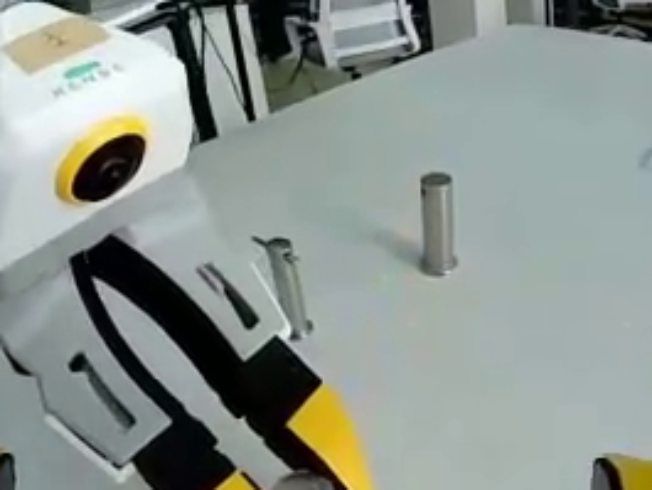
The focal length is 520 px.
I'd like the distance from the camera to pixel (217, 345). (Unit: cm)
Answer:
About 16.1 cm.
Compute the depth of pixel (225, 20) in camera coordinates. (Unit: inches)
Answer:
About 76.6 in.
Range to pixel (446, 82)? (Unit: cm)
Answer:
About 69.3 cm.
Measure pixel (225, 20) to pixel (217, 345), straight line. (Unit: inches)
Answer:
About 80.6 in.
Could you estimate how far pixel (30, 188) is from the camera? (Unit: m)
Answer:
About 0.102 m.
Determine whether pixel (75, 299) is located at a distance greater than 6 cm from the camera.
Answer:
Yep.
